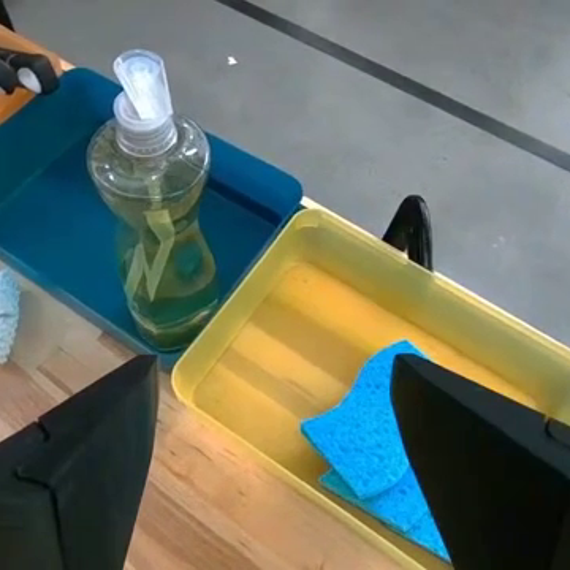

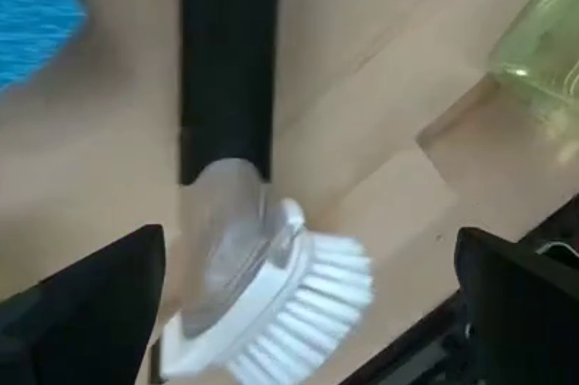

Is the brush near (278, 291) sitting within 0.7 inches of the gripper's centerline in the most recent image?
no

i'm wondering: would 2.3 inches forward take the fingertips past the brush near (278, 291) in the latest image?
yes

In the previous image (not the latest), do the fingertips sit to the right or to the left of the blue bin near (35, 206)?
right

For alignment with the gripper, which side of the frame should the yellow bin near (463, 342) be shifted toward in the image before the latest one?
left

